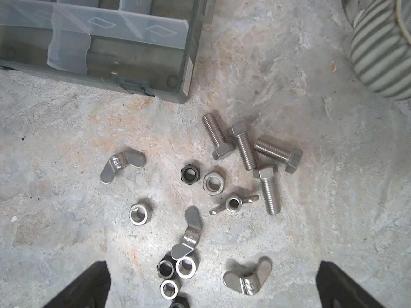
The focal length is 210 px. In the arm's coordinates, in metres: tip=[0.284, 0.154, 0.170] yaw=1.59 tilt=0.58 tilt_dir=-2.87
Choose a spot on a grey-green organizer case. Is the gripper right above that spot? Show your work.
Grey-green organizer case: pixel (75, 22)
Where the gripper would land: (229, 213)
Error right in the picture ≈ -0.176 m
Error up in the picture ≈ 0.207 m
Picture right, in the arm's axes = (cos(yaw), sin(yaw)) = (cos(1.59), sin(1.59)) = (-0.019, 1.000)
Picture up, in the arm's axes = (-sin(yaw), cos(yaw)) = (-1.000, -0.019)
Move = error right × picture right + error up × picture up = -0.176 × (-0.019, 1.000) + 0.207 × (-1.000, -0.019) = (-0.204, -0.180) m
Goal = tip + move = (0.284, 0.154) + (-0.204, -0.180) = (0.080, -0.026) m
Distance to move = √((-0.204)² + (-0.180)²) = 0.272 m
Lined up (within 0.02 m)? 0.272 ≥ 0.02, so no
